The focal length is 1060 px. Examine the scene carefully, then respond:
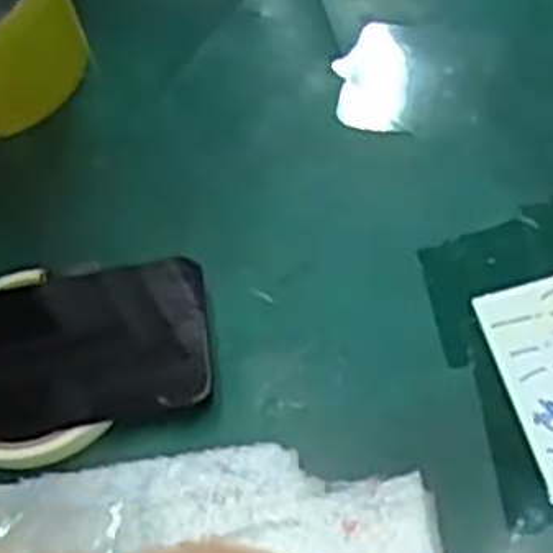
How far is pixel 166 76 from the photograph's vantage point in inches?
21.77

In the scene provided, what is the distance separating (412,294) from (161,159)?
14.5 centimetres

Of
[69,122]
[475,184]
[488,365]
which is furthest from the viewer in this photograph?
[69,122]

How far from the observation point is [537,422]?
1.356ft

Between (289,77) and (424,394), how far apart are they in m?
0.19

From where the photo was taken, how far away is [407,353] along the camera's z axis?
442 mm

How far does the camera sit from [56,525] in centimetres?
39.5

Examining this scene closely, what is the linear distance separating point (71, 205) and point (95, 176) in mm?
21

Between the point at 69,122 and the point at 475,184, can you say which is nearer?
the point at 475,184

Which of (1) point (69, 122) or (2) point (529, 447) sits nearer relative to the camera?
(2) point (529, 447)

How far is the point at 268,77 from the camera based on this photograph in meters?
0.54

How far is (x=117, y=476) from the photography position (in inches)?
15.91

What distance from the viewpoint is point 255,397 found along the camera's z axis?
1.436 ft

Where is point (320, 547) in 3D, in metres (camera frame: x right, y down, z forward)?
(0.016, 0.099, 0.380)

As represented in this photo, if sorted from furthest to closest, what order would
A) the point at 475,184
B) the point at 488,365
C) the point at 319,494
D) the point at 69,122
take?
the point at 69,122
the point at 475,184
the point at 488,365
the point at 319,494

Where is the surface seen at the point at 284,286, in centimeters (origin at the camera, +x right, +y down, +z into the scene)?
(0.4, 0.5, 46.5)

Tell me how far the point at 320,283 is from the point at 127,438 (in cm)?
10.9

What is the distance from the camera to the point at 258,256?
1.565 ft

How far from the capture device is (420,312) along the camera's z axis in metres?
0.45

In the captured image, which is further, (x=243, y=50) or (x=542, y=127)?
(x=243, y=50)

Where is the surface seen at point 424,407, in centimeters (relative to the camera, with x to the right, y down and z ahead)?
(6.0, 5.4, 42.6)

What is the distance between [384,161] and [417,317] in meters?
0.09

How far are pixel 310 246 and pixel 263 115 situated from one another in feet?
0.29
